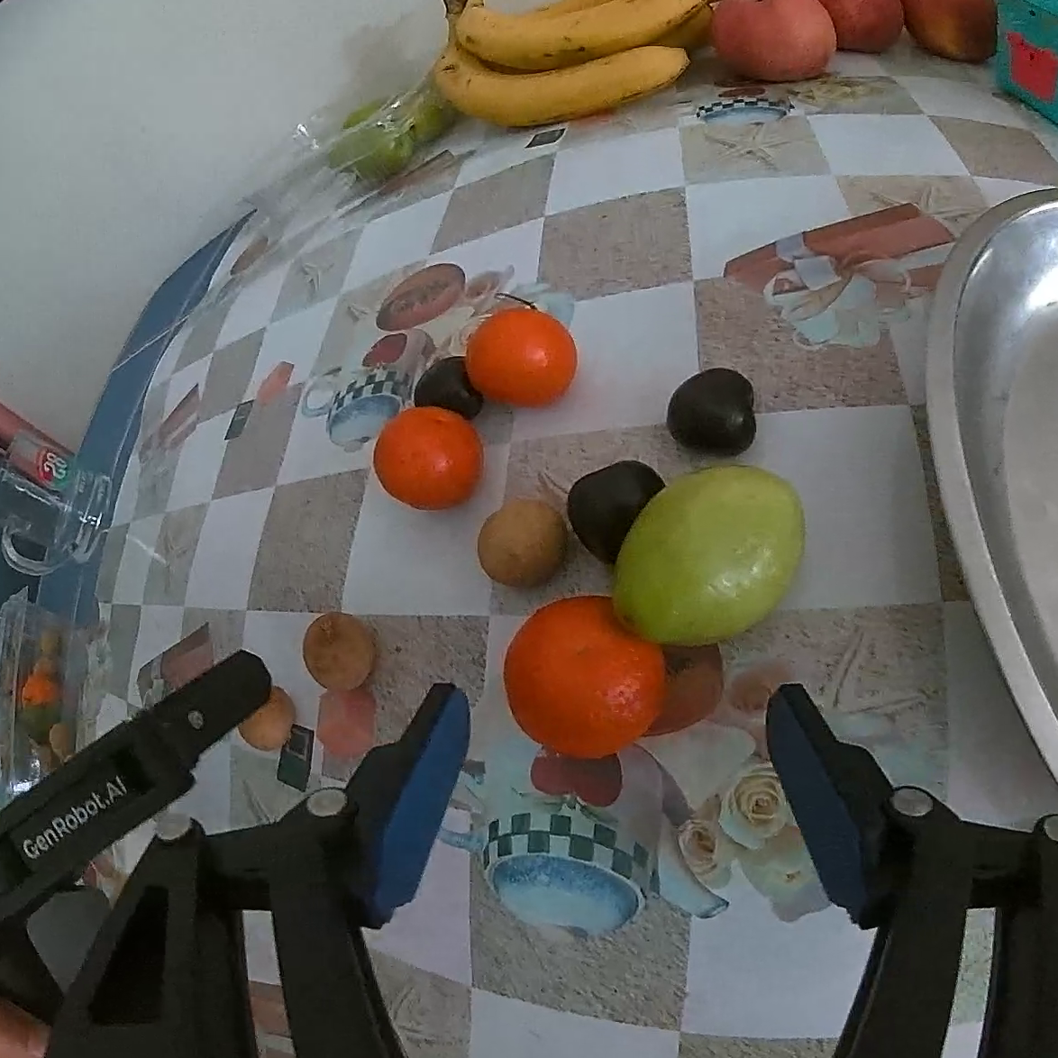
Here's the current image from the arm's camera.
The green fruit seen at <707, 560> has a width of 4 cm.
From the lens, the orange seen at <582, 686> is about 12 cm away.
